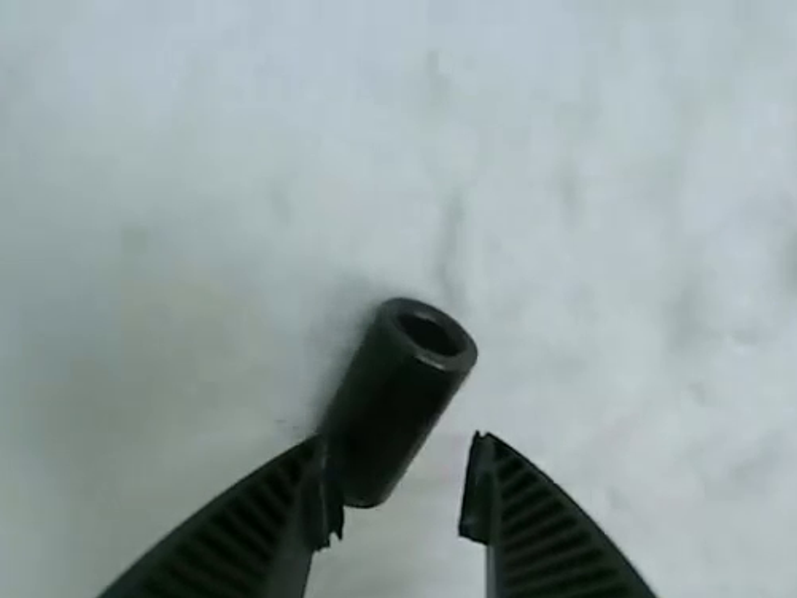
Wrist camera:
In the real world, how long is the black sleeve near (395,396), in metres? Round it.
Around 0.04 m long.
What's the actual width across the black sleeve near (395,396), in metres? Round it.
Roughly 0.02 m.
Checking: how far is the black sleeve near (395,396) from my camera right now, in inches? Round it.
Depth: 5 in.
